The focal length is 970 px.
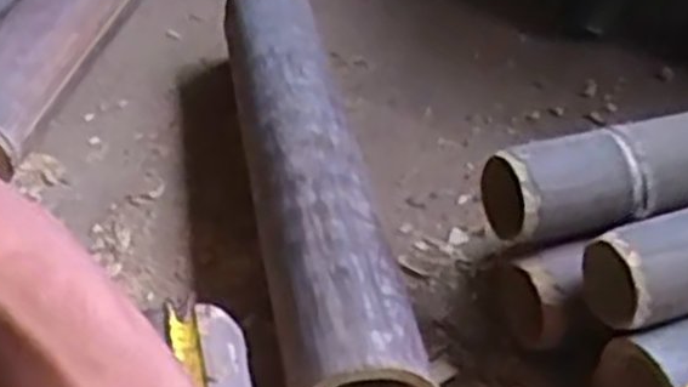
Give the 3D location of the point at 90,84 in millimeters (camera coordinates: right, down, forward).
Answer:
(-224, -97, 868)

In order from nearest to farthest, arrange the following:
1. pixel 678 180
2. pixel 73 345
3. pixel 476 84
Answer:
pixel 73 345 → pixel 678 180 → pixel 476 84

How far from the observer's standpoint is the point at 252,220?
2.281ft

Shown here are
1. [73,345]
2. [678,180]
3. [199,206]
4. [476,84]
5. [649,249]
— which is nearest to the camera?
[73,345]

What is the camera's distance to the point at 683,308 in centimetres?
51.9

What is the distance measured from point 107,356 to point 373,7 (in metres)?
0.851

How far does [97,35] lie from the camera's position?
2.805 ft

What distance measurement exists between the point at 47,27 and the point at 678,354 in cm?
58.6

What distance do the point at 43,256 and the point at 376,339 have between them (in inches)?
11.04

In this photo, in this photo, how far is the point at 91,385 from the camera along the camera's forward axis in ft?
0.847

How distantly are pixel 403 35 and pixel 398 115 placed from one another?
9.54 inches

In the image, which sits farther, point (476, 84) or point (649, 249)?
point (476, 84)

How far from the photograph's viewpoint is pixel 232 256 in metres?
0.697

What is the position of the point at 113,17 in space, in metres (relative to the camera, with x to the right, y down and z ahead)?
(-0.207, -0.158, 0.881)

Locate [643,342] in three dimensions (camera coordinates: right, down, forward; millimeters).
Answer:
(164, 81, 520)

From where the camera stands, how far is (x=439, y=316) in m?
0.635

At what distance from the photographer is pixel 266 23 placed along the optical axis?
2.664 ft

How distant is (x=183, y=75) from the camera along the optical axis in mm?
893

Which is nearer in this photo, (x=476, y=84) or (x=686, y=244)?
(x=686, y=244)

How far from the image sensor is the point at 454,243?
0.687 metres

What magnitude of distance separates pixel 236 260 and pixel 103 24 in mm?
294

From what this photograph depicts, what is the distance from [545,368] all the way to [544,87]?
0.353 meters

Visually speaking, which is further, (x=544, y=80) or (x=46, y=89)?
(x=544, y=80)
